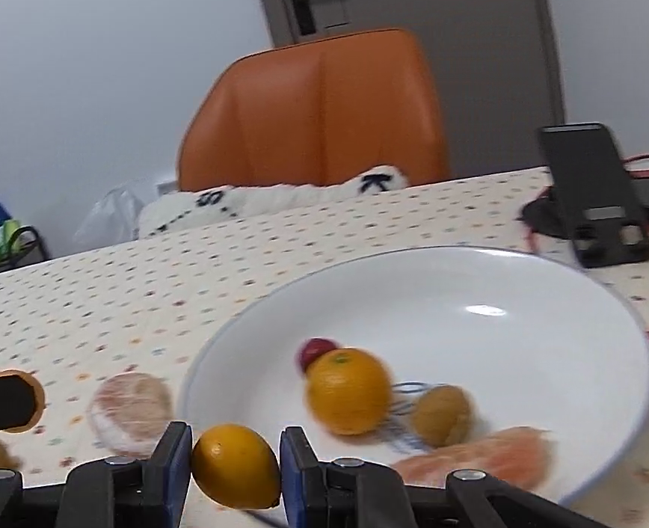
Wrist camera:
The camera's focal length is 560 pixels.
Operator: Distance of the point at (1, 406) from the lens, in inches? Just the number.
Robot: 6.0
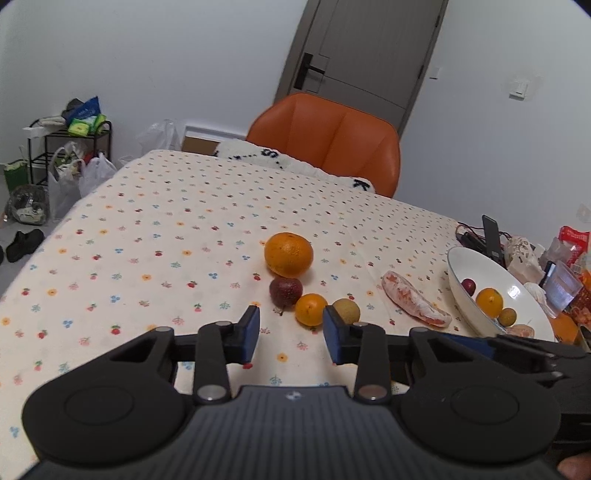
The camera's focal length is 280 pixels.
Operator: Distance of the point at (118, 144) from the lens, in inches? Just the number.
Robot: 57.4
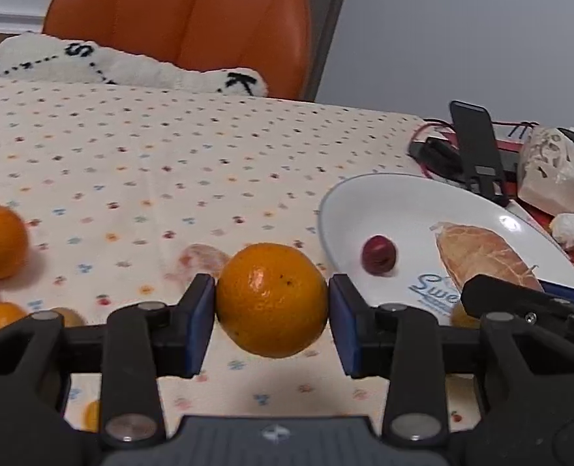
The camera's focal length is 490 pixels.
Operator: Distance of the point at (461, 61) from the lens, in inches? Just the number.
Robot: 47.4
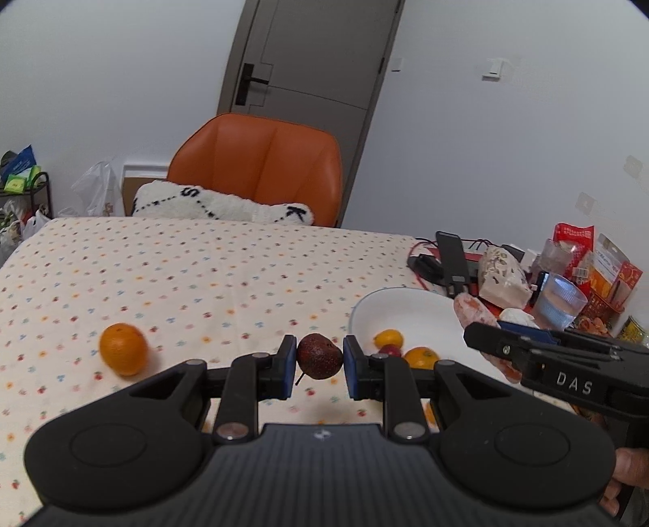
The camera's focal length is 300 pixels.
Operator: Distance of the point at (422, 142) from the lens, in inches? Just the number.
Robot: 50.1
